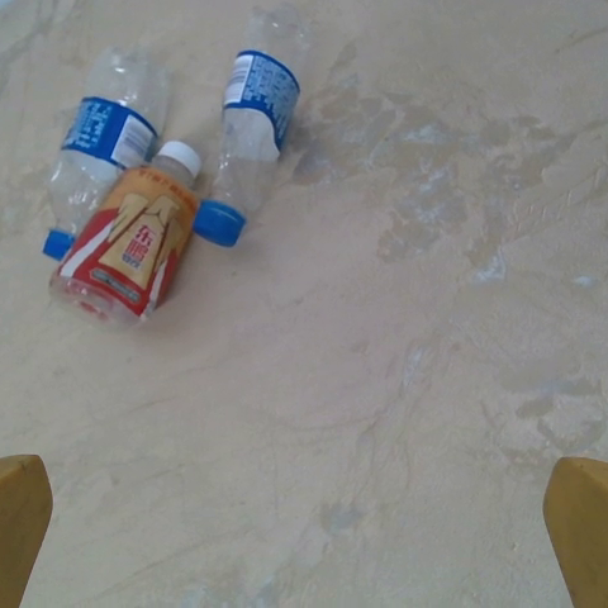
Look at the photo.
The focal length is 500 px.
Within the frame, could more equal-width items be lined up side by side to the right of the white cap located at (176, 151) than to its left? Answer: Yes.
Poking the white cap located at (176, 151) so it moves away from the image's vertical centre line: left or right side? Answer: Right.
